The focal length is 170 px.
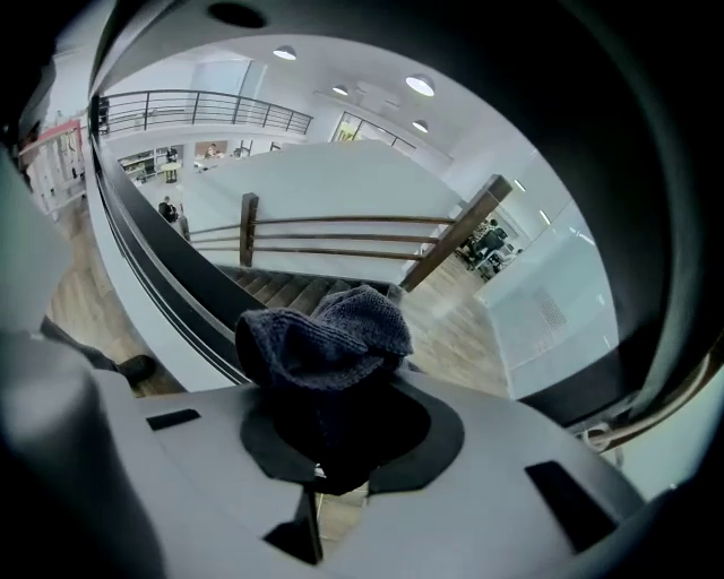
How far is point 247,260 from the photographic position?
7.164ft

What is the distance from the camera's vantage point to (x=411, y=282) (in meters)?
1.572

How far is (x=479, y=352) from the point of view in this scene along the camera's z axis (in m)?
1.657

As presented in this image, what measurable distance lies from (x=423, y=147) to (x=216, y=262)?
6.666 metres

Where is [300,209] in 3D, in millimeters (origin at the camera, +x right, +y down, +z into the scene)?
(-632, -767, 1607)

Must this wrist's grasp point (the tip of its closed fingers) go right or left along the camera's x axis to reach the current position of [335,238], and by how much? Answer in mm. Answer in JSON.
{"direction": "left", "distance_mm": 254}

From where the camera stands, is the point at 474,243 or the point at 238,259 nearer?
the point at 238,259

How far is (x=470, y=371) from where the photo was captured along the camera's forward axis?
1.393 m

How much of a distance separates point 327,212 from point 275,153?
2.788 feet

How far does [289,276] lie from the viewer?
1976 millimetres

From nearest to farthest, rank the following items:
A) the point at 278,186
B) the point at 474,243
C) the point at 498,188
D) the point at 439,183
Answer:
the point at 498,188 < the point at 439,183 < the point at 278,186 < the point at 474,243

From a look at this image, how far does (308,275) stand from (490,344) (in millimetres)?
2511

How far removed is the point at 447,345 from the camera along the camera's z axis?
148.5 centimetres

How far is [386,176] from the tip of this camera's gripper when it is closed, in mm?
1461

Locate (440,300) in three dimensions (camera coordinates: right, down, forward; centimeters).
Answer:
(94.0, 18.4, 194.6)

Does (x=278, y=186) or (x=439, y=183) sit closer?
(x=439, y=183)

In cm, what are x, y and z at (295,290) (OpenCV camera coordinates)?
(-71.2, 5.5, 176.2)

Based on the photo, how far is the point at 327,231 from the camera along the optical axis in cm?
162.1

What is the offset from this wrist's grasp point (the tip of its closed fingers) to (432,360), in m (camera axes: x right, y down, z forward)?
(0.585, 0.567, 1.177)

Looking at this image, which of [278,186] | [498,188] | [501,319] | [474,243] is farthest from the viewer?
[474,243]

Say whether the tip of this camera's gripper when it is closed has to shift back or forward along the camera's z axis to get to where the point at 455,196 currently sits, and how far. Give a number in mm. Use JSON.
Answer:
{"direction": "forward", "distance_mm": 1035}

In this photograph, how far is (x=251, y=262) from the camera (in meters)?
2.245

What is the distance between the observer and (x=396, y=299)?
156.3 centimetres

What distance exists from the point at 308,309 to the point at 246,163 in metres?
1.822

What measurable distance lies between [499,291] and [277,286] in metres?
3.221

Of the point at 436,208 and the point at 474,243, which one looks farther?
the point at 474,243

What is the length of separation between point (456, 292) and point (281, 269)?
247.1 centimetres
